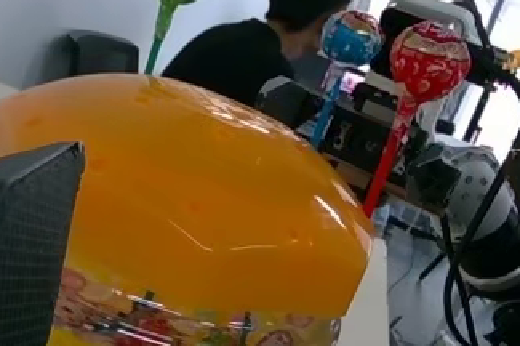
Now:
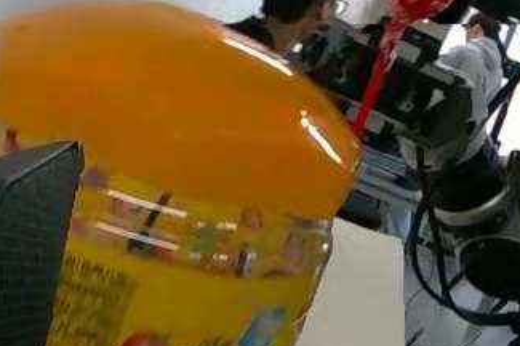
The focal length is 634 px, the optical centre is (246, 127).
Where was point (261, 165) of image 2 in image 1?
[278, 272]
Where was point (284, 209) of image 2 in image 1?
[298, 310]
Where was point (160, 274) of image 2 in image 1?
out of view
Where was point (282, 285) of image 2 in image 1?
out of view
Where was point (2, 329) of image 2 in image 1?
on the gripper
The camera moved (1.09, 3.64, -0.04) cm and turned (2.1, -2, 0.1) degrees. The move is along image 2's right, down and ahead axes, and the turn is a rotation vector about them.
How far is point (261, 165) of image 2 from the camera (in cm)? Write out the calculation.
Same point in image 1: (278, 272)
Lens distortion: small
With the camera's turn undone = (278, 272) rotated by (-2.1, 2, -0.1) degrees = (301, 297)
Parallax in y = 297 - 165 = 132 px
Pixels from centre = 297 - 127 = 170 px
Depth = (focal length × move down - pixels from centre × move ahead) / parallax = (634 × 3.64 - 170 × (-0.04)) / 132 = (2307.76 - (-6.8)) / 132 = 2314.56 / 132 = 17.5 cm
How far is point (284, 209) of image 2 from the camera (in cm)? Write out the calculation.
Same point in image 1: (298, 310)
Lens distortion: small
With the camera's turn undone = (298, 310) rotated by (-2.1, 2, -0.1) degrees = (321, 336)
Parallax in y = 336 - 209 = 127 px
Pixels from centre = 336 - 127 = 209 px
Depth = (focal length × move down - pixels from centre × move ahead) / parallax = (634 × 3.64 - 209 × (-0.04)) / 127 = (2307.76 - (-8.36)) / 127 = 2316.12 / 127 = 18.2 cm
